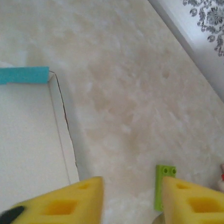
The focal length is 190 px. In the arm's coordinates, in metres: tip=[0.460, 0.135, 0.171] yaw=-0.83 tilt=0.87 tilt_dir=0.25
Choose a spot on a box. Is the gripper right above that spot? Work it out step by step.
Box: pixel (19, 136)
Going straight down, the gripper lands at: (65, 176)
Gap right in the picture ~ -0.054 m
Gap up in the picture ~ 0.043 m
Picture right, in the arm's axes = (cos(yaw), sin(yaw)) = (cos(-0.83), sin(-0.83)) = (0.675, -0.738)
Picture up, in the arm's axes = (-sin(yaw), cos(yaw)) = (0.738, 0.675)
Move = gap right * picture right + gap up * picture up = -0.054 * (0.675, -0.738) + 0.043 * (0.738, 0.675) = (-0.005, 0.069) m
Goal = tip + move = (0.460, 0.135) + (-0.005, 0.069) = (0.455, 0.204) m
Length of the move = sqrt((-0.005)**2 + 0.069**2) = 0.069 m
Lined up (within 0.02 m)? 0.069 >= 0.02, so no
